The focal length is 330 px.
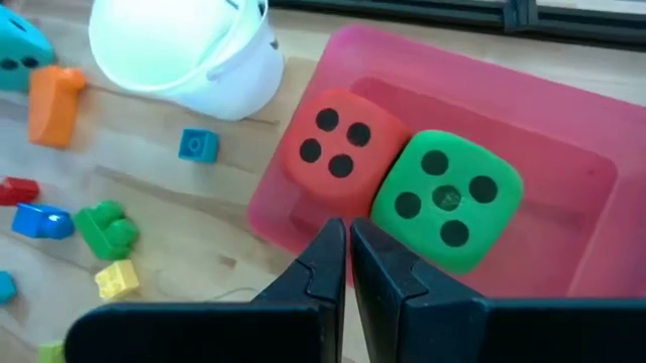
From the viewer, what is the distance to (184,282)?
34.0cm

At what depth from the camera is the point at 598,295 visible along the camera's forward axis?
0.815 ft

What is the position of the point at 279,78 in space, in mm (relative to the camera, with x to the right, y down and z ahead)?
(-44, -105, 340)

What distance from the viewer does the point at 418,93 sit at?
12.20 inches

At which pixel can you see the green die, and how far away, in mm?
(443,197), 210 mm

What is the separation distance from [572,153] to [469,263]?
14.4cm

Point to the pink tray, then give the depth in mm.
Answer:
(565, 131), 263 mm

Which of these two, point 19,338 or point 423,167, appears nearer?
point 423,167

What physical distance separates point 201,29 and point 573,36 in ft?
1.137

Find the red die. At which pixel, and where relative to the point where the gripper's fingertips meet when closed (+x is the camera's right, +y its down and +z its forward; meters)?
(338, 141), offset (0.001, -0.046, 0.125)

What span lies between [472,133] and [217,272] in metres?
0.276

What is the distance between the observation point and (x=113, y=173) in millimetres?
389

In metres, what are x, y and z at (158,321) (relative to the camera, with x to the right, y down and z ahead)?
(-0.017, 0.015, 0.035)

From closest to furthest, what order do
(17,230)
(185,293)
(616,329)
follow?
(616,329)
(185,293)
(17,230)

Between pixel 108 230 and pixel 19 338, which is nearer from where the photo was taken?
pixel 108 230

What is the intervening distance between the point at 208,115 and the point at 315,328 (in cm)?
36.1

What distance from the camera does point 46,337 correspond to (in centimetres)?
37.5

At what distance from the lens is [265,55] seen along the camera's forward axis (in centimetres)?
29.3

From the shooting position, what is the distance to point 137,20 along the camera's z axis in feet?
0.977

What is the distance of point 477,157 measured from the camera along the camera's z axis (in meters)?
0.209
